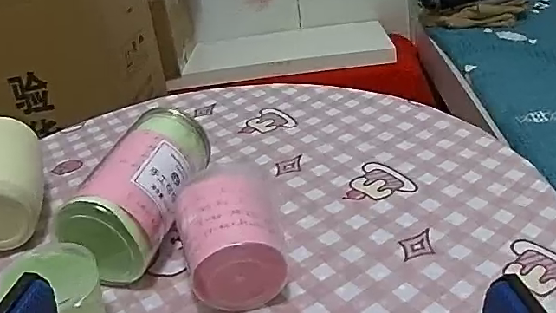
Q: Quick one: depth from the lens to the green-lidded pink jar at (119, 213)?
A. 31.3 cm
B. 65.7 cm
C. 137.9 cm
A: A
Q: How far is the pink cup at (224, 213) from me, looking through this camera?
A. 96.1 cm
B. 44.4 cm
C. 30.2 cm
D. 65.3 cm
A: C
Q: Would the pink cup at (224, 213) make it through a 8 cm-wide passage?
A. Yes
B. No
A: A
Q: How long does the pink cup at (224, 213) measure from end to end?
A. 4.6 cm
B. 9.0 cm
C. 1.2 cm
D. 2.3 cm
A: B
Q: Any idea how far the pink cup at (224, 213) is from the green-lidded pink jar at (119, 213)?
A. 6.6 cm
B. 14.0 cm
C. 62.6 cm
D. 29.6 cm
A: A
